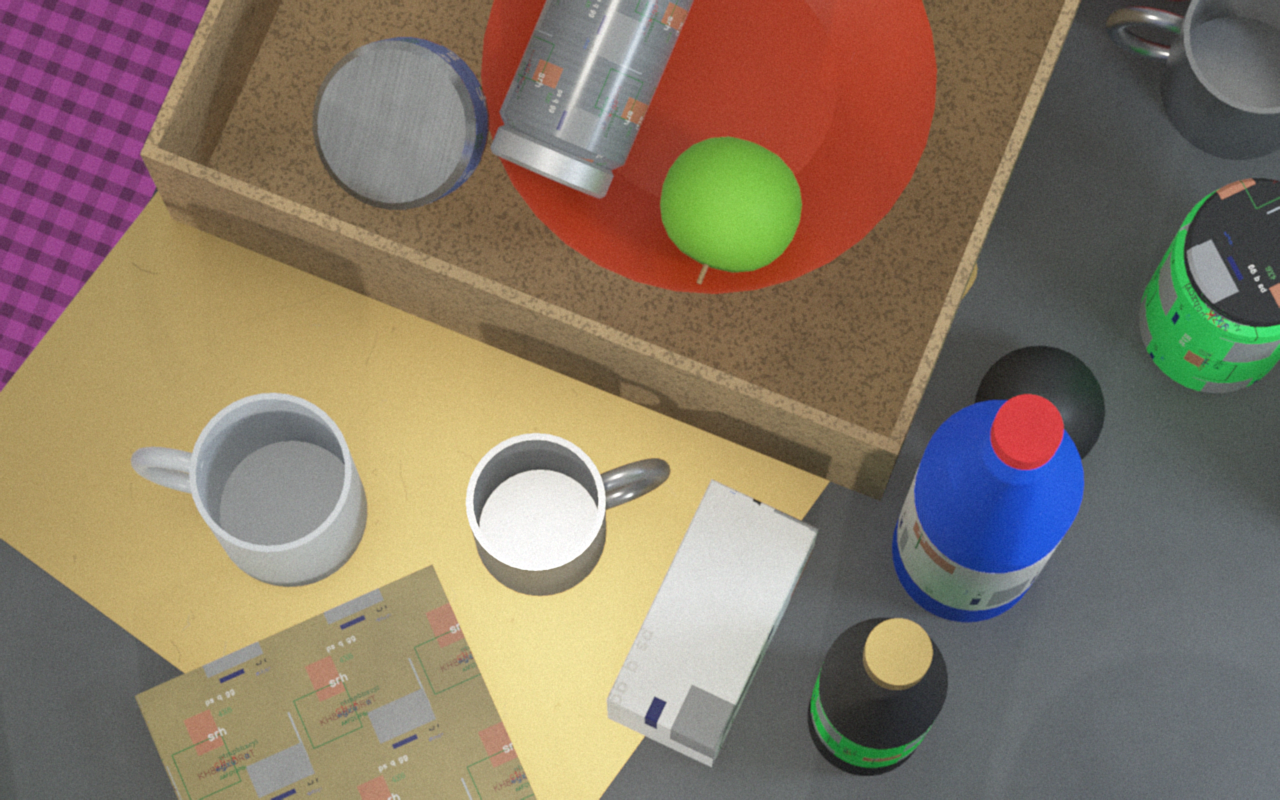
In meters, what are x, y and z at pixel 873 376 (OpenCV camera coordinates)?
(0.121, -0.012, 1.822)

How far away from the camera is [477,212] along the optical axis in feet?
6.040

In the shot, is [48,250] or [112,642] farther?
[48,250]

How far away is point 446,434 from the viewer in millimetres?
1818

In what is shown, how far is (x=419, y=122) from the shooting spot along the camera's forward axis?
5.725 feet

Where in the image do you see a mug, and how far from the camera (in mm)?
(548, 510), 1806 mm

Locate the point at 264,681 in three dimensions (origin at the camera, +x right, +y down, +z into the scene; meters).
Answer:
(-0.189, 0.142, 1.766)

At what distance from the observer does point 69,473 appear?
71.41 inches

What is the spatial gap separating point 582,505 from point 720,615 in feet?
0.396

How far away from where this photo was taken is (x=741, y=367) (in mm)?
1823

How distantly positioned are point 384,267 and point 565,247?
0.408 ft

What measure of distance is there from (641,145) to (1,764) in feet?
1.486

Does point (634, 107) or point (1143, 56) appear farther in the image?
point (1143, 56)

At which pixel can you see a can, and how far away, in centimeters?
[400,122], 174.7 centimeters

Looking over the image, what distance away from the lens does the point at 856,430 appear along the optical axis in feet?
5.565

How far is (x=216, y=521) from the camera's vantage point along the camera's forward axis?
1778mm

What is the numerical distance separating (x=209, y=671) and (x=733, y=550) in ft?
0.896

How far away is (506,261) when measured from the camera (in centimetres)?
183.5
